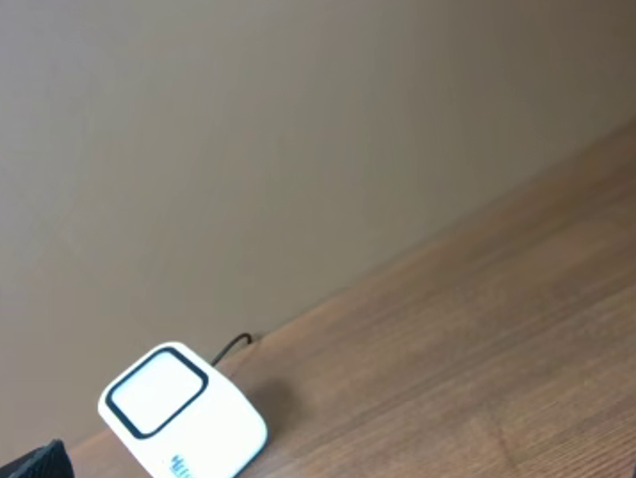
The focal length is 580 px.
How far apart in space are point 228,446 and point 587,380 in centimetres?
26.7

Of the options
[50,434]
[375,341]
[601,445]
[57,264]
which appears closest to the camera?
[601,445]

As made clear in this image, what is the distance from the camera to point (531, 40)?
22.71 inches

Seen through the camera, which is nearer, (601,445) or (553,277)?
(601,445)

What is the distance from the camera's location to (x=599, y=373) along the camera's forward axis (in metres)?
0.335

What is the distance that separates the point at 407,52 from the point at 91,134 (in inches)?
12.43

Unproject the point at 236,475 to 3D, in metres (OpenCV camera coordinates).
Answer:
(-0.064, 0.186, 0.449)

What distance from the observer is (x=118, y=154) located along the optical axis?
0.580 m

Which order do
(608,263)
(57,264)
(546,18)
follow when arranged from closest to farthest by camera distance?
(608,263) < (546,18) < (57,264)

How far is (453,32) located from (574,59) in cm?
13.3

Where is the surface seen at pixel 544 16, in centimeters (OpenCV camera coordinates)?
(22.6, -22.1, 57.0)

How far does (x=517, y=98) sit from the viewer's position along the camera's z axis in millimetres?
595

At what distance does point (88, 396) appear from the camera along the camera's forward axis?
66.5cm

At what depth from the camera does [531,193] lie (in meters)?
0.594

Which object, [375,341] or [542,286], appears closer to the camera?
[542,286]

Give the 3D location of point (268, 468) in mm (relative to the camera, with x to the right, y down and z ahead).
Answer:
(-37, 175, 436)

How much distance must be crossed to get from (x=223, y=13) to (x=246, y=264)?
250mm

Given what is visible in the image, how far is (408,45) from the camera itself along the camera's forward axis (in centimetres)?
56.9

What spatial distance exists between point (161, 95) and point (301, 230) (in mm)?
193

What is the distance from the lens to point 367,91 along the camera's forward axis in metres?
0.580

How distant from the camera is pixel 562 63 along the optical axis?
23.09 inches

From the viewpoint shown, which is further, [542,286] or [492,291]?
[492,291]

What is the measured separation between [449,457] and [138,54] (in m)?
0.443
